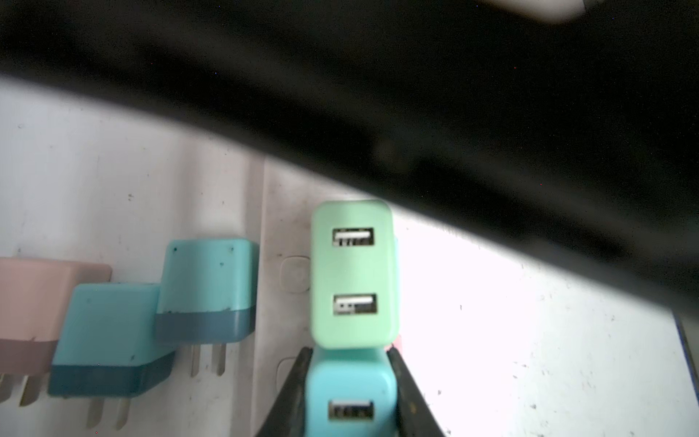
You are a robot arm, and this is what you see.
- For the spot at pixel (x=423, y=279) and the teal plug near (x=351, y=389), how much farther from the camera is the first?
Options: 1.0 inches | 4.4 inches | 1.6 inches | 2.7 inches
- 2.7 inches
- How far away does the spot at pixel (x=250, y=265) sit from the point where this was shot?
Options: 2.2 inches | 4.4 inches | 8.6 inches
- 4.4 inches
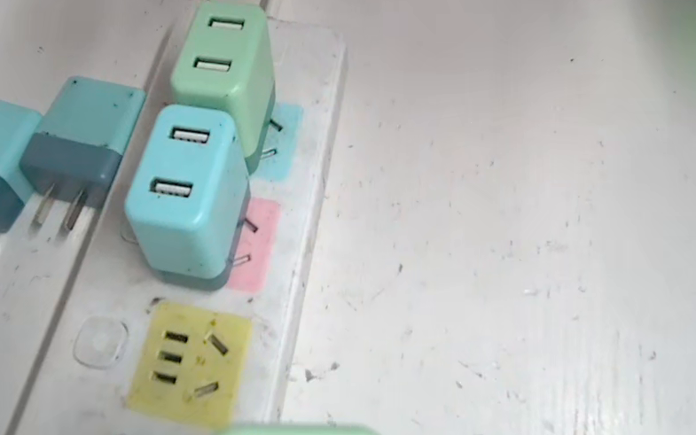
- How far away does the free yellow socket near (x=189, y=363) sit from the point where this was shot?
Options: 4.0 inches | 7.7 inches
- 7.7 inches
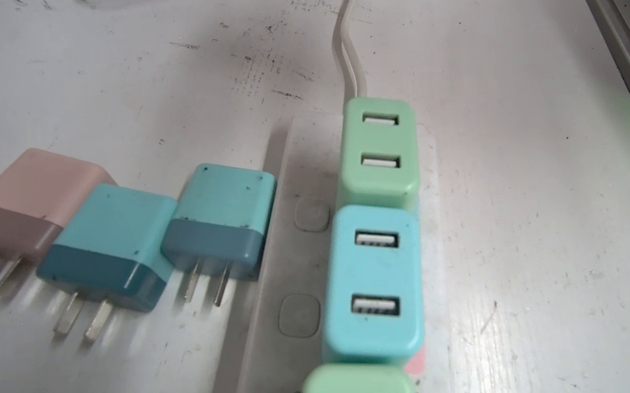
- How far away does the table near (x=545, y=291) sit from the point where this was shot?
Options: 8.8 inches | 2.9 inches | 6.0 inches | 4.1 inches
- 6.0 inches
